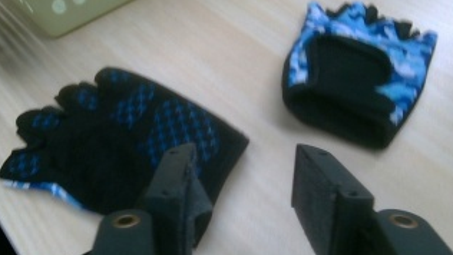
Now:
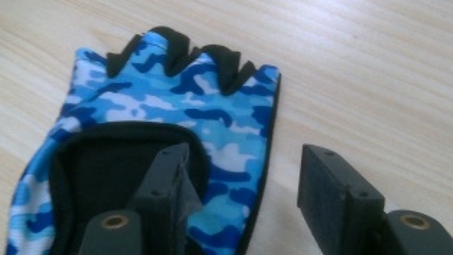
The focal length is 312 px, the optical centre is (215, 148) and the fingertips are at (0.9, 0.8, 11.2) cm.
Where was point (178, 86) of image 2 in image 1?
[373, 30]
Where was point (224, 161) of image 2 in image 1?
[401, 66]
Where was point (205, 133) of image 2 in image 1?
[392, 54]
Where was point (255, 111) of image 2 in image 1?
[421, 52]
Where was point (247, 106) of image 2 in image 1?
[417, 48]
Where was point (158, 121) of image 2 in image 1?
[365, 42]
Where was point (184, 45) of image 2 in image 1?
[375, 12]
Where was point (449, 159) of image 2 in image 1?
out of view
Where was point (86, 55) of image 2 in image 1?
[316, 5]
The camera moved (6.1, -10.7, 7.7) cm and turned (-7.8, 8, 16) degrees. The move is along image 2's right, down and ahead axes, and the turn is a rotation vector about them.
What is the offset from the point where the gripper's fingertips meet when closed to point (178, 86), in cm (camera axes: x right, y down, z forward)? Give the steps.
In image 1: (373, 30)
Lens distortion: small
Without the rotation = (373, 30) rotated by (7.8, -8, -16) degrees = (287, -48)
Parallax in y = -48 - 86 = -134 px
Pixels from centre = -48 - 148 = -196 px
Depth = (focal length · move down - pixels from centre · move ahead) / parallax = (312 · (-10.7) - (-196) · 7.7) / (-134) = (-3338.4 - (-1509.2)) / (-134) = -1829.2 / (-134) = 13.7 cm
Right of the camera = (x - centre x) · depth / focal length = (178 - 215) · 13.7 / 312 = -1.6 cm
Down from the camera = (y - centre y) · depth / focal length = (86 - 148) · 13.7 / 312 = -2.7 cm
Offset = (right, down, depth) - fingertips = (-1.6, -2.7, 13.7) - (0.9, 0.8, 11.2) = (-2.5, -3.5, 2.5) cm
Between the fingers? no
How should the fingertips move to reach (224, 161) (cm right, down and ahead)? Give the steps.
In image 1: (401, 66)
Lens distortion: small
Without the rotation = (401, 66) rotated by (7.8, -8, -16) degrees = (321, -17)
Parallax in y = -17 - 161 = -178 px
Pixels from centre = -17 - 148 = -165 px
Depth = (focal length · move down - pixels from centre · move ahead) / parallax = (312 · (-10.7) - (-165) · 7.7) / (-178) = (-3338.4 - (-1270.5)) / (-178) = -2067.9 / (-178) = 11.6 cm
Right of the camera = (x - centre x) · depth / focal length = (224 - 215) · 11.6 / 312 = 0.3 cm
Down from the camera = (y - centre y) · depth / focal length = (161 - 148) · 11.6 / 312 = 0.5 cm
Offset = (right, down, depth) - fingertips = (0.3, 0.5, 11.6) - (0.9, 0.8, 11.2) = (-0.6, -0.3, 0.4) cm
Between the fingers? yes
